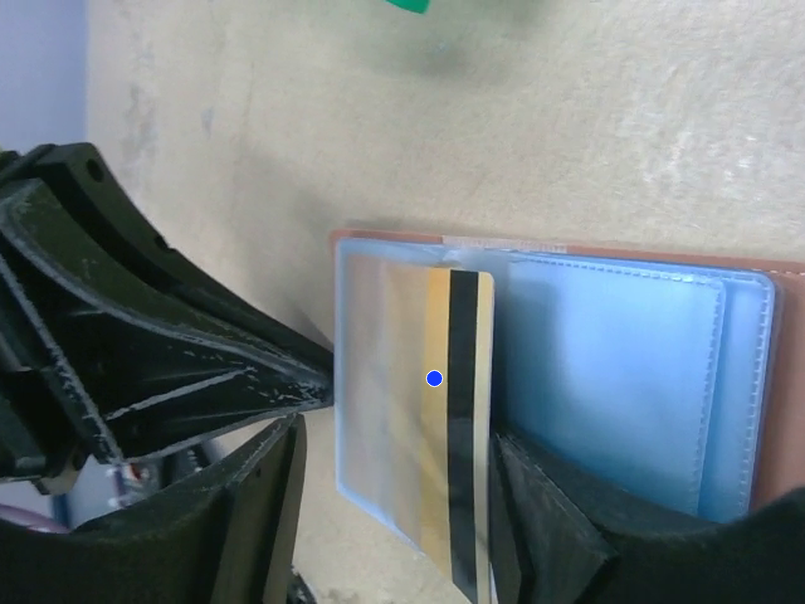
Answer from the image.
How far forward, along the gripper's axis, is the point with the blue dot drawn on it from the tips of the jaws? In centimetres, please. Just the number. 0.6
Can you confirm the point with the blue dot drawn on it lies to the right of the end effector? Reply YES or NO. YES
